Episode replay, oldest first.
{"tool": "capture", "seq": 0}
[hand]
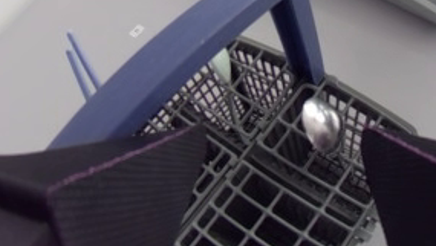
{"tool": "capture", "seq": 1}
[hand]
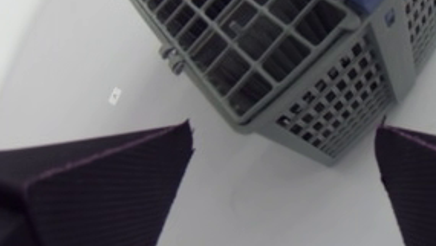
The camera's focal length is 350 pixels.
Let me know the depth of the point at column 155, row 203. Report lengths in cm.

about 9.6 cm

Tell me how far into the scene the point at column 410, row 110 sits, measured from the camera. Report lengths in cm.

about 20.3 cm

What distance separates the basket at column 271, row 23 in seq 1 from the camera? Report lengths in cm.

about 13.8 cm

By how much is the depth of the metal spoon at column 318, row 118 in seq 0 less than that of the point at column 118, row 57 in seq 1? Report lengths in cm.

23.7 cm

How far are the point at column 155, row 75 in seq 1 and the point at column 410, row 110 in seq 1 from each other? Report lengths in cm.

about 24.1 cm

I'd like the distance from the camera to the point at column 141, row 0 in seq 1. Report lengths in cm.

about 19.3 cm

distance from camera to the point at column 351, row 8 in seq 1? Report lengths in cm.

about 11.6 cm

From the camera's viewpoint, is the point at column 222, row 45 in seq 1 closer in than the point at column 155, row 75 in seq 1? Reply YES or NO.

YES

